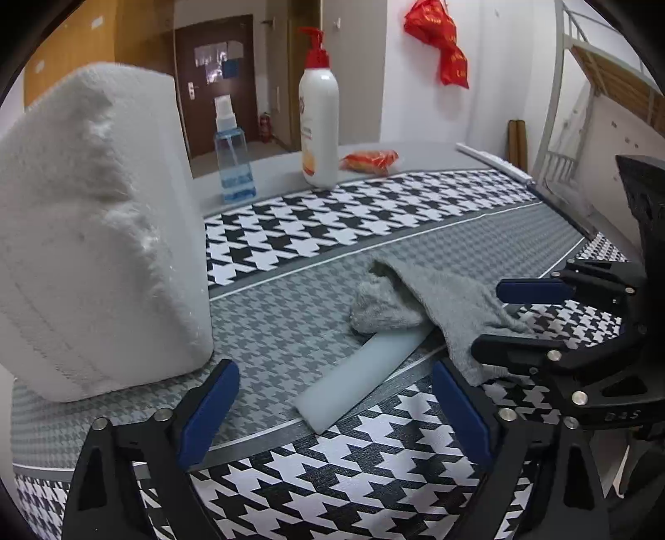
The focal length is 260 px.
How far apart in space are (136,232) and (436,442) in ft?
0.540

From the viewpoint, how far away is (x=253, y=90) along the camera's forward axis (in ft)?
8.450

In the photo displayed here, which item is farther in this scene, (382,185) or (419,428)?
(382,185)

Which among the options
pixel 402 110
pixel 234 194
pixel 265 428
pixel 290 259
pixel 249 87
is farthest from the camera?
pixel 249 87

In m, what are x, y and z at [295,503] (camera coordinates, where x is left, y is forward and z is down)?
(0.018, 0.088, 0.102)

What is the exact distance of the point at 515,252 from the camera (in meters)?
0.218

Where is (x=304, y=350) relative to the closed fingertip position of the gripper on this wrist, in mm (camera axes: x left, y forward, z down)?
(17, 18, 2)

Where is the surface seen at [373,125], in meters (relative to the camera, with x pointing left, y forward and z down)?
(-0.219, 1.215, -0.918)

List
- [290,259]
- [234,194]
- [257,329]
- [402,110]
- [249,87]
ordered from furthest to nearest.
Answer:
[249,87] > [402,110] > [234,194] > [290,259] > [257,329]

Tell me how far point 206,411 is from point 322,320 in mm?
98

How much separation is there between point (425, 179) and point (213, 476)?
39.6 centimetres

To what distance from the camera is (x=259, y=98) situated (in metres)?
2.700

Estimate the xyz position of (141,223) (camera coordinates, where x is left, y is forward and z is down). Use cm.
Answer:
(7.2, 7.3, -2.5)

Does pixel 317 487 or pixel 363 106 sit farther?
pixel 363 106

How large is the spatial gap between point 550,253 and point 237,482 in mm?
360

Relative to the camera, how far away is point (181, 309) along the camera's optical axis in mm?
105

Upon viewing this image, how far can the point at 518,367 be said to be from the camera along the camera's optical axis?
0.322ft

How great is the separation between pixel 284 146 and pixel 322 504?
3.235 metres

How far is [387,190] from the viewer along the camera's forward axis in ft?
0.958

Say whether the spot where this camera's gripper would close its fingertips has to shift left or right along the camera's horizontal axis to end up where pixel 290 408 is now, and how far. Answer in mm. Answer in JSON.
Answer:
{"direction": "left", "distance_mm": 23}

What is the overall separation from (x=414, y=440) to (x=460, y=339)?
0.199 ft

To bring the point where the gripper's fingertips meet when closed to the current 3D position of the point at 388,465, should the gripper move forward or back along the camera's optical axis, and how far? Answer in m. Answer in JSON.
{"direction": "back", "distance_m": 0.028}

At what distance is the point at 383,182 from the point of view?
0.309 metres

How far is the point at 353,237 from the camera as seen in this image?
0.737 feet

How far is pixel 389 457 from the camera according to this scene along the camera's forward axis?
105 millimetres

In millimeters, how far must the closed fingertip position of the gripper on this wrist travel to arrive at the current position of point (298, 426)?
42

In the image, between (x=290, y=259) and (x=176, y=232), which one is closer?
(x=176, y=232)
